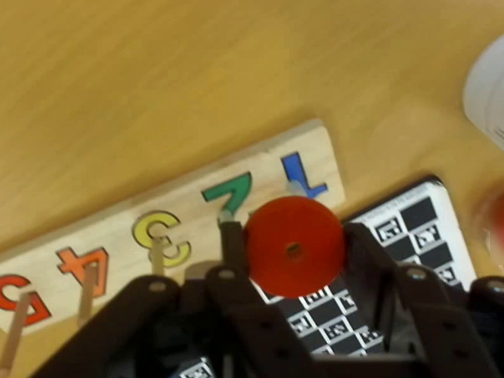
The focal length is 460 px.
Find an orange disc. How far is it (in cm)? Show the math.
Position in the image: (293, 229)
Edge pixels: (293, 197), (297, 296)
Size in pixels = √((297 − 293)² + (296 − 197)²) = 99 px
Actual size ≈ 3.6 cm
Depth = focal length × actual size / size in pixels = 460 × 3.6 / 99 = 16.7 cm
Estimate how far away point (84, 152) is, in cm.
23.7
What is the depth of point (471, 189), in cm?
29.1
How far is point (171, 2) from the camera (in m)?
0.207
